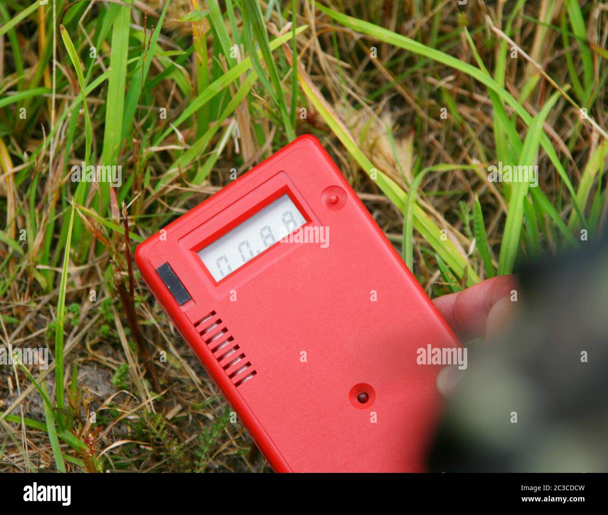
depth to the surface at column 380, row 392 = 0.33 m.
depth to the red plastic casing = 0.33 m.
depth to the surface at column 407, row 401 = 0.33 m.
